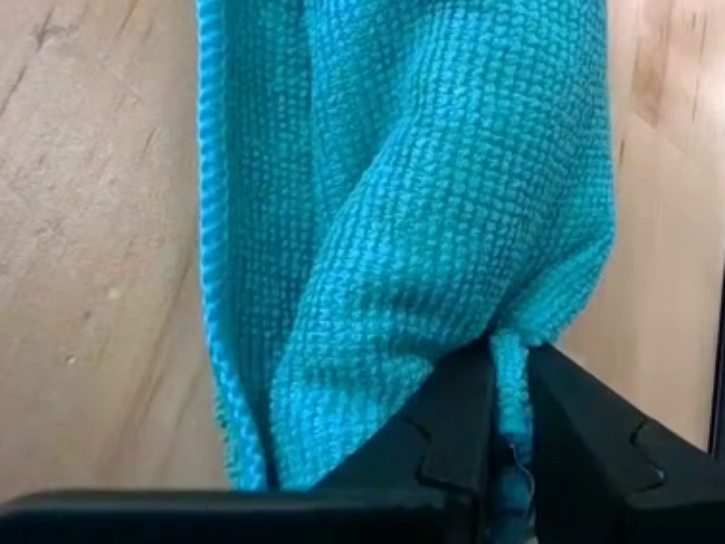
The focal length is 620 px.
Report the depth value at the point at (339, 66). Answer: The z-distance from the camera to the point at (339, 66) is 115mm.
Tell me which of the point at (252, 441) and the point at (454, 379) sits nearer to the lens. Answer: Of the two, the point at (252, 441) and the point at (454, 379), the one nearest the camera is the point at (454, 379).
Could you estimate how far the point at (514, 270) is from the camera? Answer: In camera coordinates, the point at (514, 270) has a depth of 105mm.
